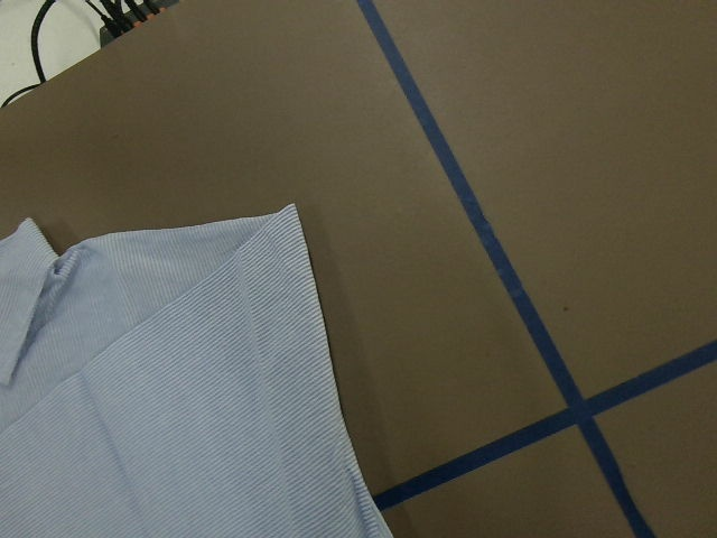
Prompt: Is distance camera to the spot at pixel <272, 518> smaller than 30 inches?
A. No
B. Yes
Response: B

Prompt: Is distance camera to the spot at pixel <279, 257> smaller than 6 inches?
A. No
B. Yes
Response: A

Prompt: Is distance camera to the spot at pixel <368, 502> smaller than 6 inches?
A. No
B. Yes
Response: A

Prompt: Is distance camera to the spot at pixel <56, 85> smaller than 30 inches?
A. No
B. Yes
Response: B

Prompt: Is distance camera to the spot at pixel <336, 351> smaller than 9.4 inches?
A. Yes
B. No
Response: B

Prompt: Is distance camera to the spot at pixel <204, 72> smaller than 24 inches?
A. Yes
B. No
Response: A

